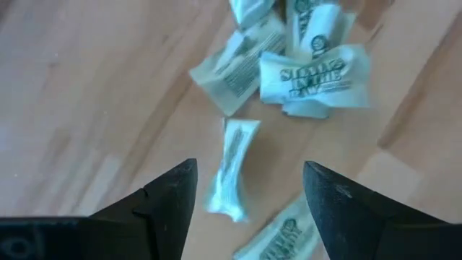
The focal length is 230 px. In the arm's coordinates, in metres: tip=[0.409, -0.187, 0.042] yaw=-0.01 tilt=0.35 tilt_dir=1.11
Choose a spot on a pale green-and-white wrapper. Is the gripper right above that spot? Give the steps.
Pale green-and-white wrapper: at (224, 199)
Where the gripper would land: (243, 163)
Offset right in the image ≈ -0.012 m
Offset up in the image ≈ -0.019 m
Image right, in the arm's axes = (cos(yaw), sin(yaw)) = (cos(-0.01), sin(-0.01)) = (1.000, -0.010)
Image up, in the arm's axes = (-sin(yaw), cos(yaw)) = (0.010, 1.000)
Move = offset right · image right + offset up · image up = -0.012 · (1.000, -0.010) + (-0.019) · (0.010, 1.000) = (-0.012, -0.019) m
New position = tip + move = (0.409, -0.187) + (-0.012, -0.019) = (0.397, -0.206) m
Distance to move = √((-0.012)² + (-0.019)²) = 0.022 m
Lined up (within 0.02 m)? 0.022 ≥ 0.02, so no
